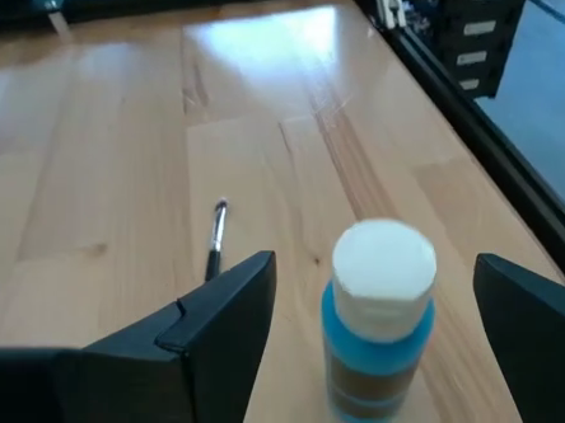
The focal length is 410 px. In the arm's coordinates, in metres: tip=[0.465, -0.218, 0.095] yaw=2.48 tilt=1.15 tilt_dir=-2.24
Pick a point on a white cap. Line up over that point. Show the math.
White cap: at (384, 261)
Spot straight below the gripper: (374, 270)
Gap right in the image ≈ 0.002 m
Gap up in the image ≈ -0.001 m
Image right, in the arm's axes = (cos(yaw), sin(yaw)) = (cos(2.48), sin(2.48)) = (-0.789, 0.614)
Image up, in the arm's axes = (-sin(yaw), cos(yaw)) = (-0.614, -0.789)
Move = gap right × image right + gap up × image up = 0.002 × (-0.789, 0.614) + (-0.001) × (-0.614, -0.789) = (-0.001, 0.002) m
Goal = tip + move = (0.465, -0.218) + (-0.001, 0.002) = (0.464, -0.216) m
Length of the move = √((-0.001)² + 0.002²) = 0.002 m
Lined up before the move (within 0.02 m)? 0.002 < 0.02, so yes
